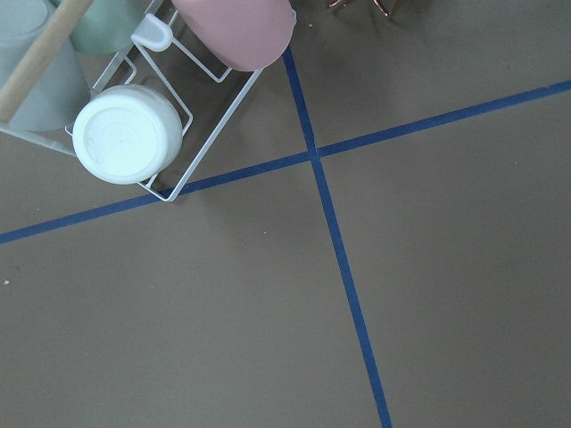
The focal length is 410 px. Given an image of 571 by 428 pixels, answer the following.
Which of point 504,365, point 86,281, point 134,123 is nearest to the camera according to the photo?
point 134,123

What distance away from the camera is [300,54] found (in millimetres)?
414

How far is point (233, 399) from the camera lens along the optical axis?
414 millimetres

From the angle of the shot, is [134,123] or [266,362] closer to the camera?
[134,123]

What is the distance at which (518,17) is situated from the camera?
40.2 centimetres

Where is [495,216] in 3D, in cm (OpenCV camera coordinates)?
(20.2, 0.0, 40.0)

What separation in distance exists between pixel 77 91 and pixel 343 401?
1.203 feet

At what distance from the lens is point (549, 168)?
397mm

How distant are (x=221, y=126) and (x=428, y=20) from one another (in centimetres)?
22.9

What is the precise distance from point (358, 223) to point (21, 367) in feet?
1.235

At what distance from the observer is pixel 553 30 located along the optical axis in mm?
399

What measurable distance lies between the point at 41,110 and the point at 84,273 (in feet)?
0.590

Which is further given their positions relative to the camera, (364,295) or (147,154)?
(364,295)

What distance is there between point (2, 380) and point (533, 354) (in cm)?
53.5

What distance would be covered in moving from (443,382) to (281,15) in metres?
0.361

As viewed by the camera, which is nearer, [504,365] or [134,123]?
[134,123]

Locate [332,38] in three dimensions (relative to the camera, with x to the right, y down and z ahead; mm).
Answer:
(46, -177, 413)

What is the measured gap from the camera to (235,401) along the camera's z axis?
0.413 m

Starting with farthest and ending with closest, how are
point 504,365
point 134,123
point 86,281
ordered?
point 86,281 > point 504,365 > point 134,123

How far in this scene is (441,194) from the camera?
1.324 ft

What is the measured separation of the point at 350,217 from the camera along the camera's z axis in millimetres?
409

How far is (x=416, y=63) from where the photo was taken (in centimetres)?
40.7

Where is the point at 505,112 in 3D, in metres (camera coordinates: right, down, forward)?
(0.212, -0.100, 0.401)
